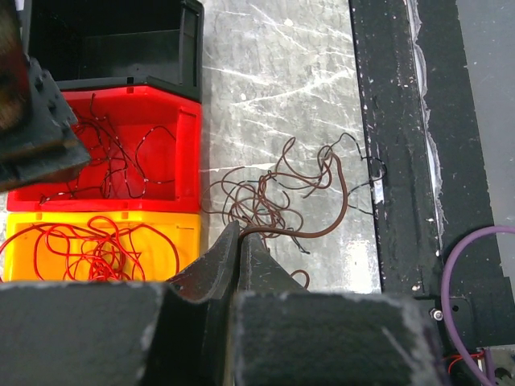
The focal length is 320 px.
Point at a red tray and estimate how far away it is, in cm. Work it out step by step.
Position in the image: (134, 110)
Endpoints: (103, 210), (104, 89)
Size in pixels = √((104 − 103)² + (210 − 89)²) = 121 px
True size ≈ 11.9 cm
Distance from the camera = focal length × true size / size in pixels = 320 × 11.9 / 121 = 31.5 cm
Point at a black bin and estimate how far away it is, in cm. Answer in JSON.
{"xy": [93, 44], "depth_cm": 39.9}
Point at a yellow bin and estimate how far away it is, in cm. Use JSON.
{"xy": [181, 227], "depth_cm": 31.8}
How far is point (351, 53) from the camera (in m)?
0.37
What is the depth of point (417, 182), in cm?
34.0
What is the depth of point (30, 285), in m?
0.04
